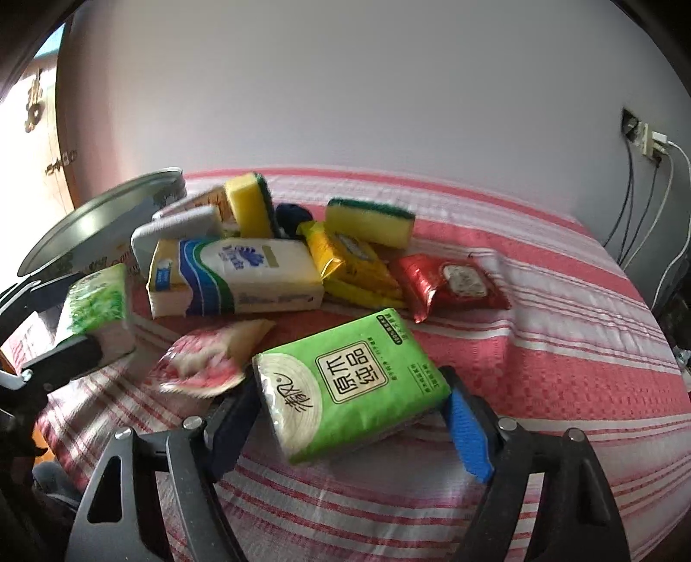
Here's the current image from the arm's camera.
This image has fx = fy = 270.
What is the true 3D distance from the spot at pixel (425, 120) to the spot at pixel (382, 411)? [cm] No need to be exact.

About 43 cm apart.

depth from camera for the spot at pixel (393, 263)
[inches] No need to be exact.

That's 7 in.

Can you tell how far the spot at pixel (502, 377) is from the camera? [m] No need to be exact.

Looks like 0.11 m.

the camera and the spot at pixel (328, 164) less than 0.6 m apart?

yes

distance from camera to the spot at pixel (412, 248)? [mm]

It's roughly 206 mm from the lens.

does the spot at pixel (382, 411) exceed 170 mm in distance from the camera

no

